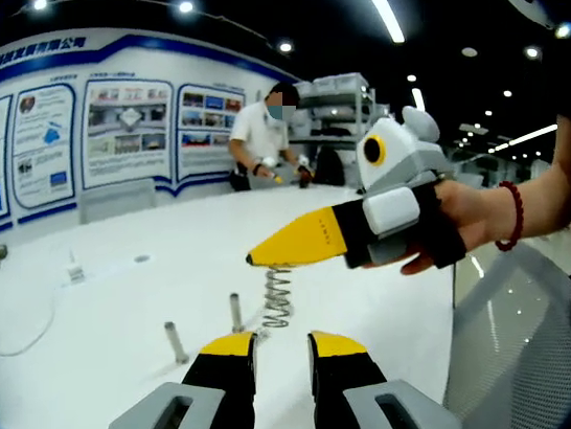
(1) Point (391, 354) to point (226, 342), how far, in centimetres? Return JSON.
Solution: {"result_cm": 23.1}
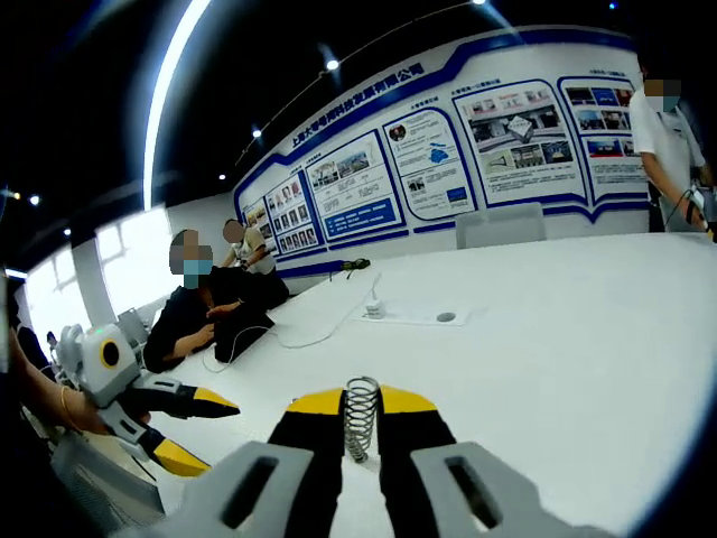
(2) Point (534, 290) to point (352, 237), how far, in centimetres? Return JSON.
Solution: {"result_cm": 250.7}
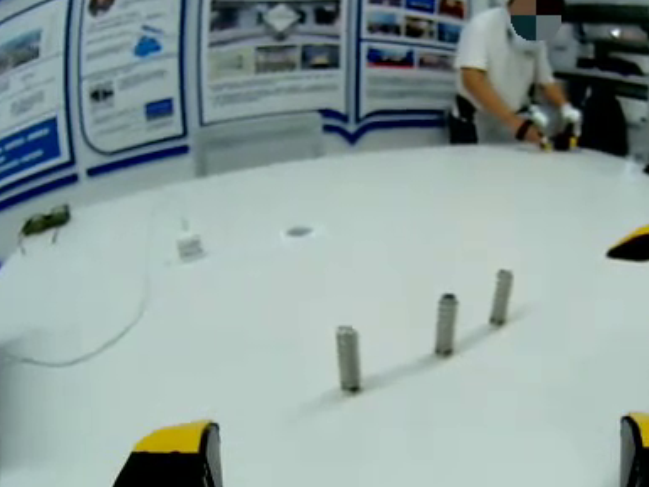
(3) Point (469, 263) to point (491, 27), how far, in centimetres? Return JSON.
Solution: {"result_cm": 130.8}
